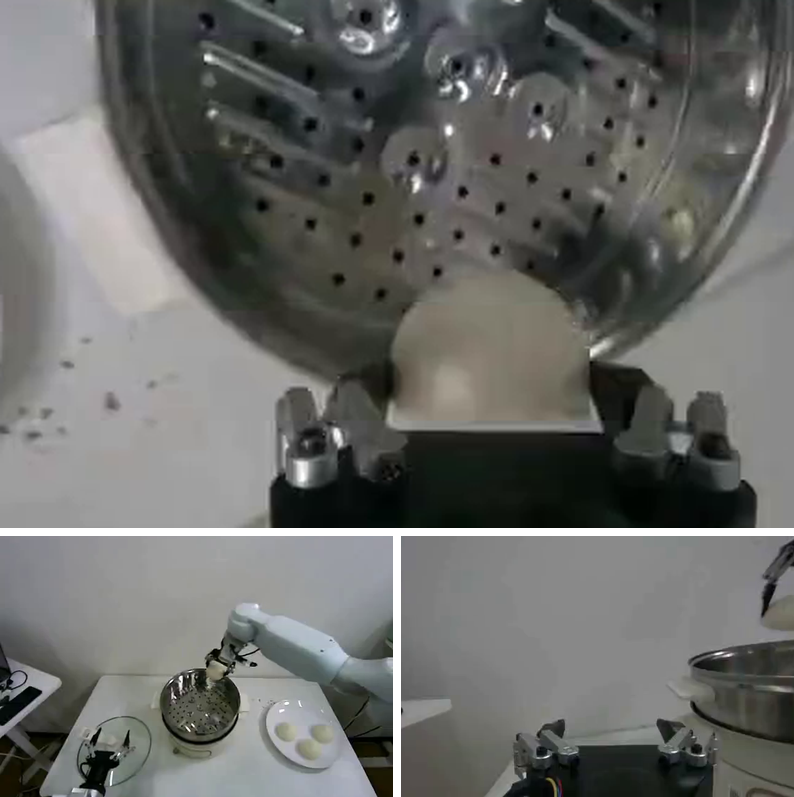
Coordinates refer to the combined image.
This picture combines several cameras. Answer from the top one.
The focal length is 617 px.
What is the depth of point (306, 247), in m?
0.317
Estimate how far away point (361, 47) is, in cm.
29.9
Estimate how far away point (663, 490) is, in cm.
12.6
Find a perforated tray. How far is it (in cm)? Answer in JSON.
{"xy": [457, 91], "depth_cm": 31.9}
